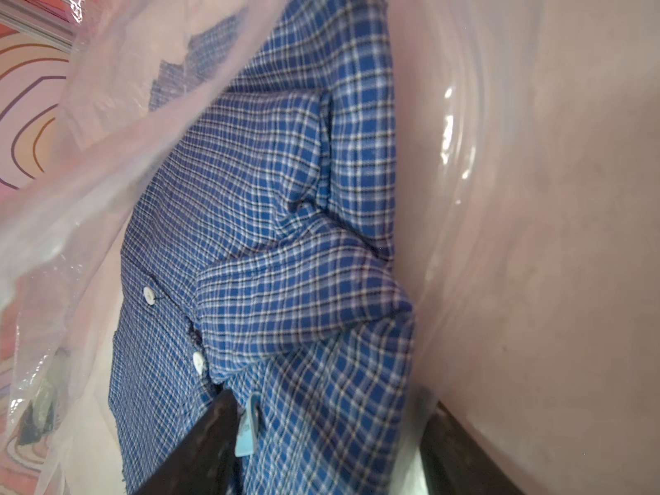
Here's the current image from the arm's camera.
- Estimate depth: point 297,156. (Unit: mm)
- It's roughly 105mm from the lens.
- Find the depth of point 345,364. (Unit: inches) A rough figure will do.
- Around 4in.
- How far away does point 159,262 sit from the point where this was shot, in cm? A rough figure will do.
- Around 20cm.
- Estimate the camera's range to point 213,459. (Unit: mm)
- The camera is 71mm from point 213,459.
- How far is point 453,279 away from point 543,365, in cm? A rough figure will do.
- Approximately 3cm.
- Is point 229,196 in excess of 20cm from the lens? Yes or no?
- no
